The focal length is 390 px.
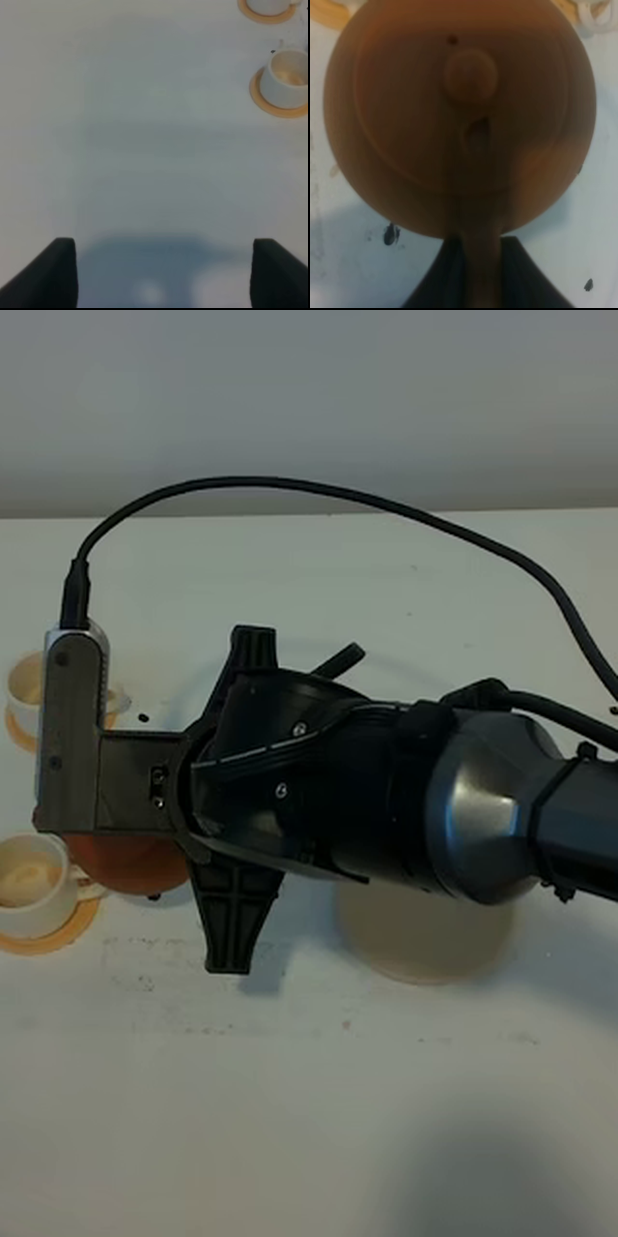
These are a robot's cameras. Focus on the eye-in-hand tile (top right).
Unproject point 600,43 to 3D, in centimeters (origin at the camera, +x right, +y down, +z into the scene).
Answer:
(9.4, -7.6, 27.1)

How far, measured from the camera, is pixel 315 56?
0.179 meters

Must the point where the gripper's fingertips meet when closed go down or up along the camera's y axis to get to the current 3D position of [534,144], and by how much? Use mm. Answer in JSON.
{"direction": "up", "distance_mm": 33}

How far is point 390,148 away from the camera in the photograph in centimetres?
13.5

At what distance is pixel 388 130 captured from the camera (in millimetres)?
135

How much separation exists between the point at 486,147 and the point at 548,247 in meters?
0.156

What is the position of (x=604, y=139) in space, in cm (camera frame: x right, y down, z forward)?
(10.3, -1.1, 28.6)

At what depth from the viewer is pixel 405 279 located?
21.4cm

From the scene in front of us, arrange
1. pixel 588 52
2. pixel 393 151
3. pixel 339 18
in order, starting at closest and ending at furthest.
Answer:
1. pixel 393 151
2. pixel 339 18
3. pixel 588 52

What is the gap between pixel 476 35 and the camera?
139 millimetres

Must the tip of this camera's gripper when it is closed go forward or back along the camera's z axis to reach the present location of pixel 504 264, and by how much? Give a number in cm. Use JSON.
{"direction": "back", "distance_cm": 2.0}

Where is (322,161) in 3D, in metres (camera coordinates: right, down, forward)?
(-0.066, 0.003, 0.185)

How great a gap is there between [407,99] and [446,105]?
13mm

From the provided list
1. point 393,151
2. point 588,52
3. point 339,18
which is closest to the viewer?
point 393,151

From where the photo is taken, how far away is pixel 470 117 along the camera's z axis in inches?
5.42

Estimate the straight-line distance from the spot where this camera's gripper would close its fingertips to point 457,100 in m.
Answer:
0.052

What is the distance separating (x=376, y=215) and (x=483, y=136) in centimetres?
9.1

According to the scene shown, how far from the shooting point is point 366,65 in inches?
5.39

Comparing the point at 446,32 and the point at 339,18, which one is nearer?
the point at 446,32

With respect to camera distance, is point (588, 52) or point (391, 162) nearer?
point (391, 162)

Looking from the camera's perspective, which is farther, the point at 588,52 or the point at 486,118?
the point at 588,52

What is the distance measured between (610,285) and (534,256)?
0.090 metres

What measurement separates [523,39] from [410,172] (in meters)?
0.063

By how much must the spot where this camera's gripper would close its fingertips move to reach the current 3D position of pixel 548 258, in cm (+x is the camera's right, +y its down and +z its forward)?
(5.5, 4.1, 14.9)

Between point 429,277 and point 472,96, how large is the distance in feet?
0.224

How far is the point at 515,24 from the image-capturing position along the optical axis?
0.464 feet

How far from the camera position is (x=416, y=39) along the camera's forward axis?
137mm
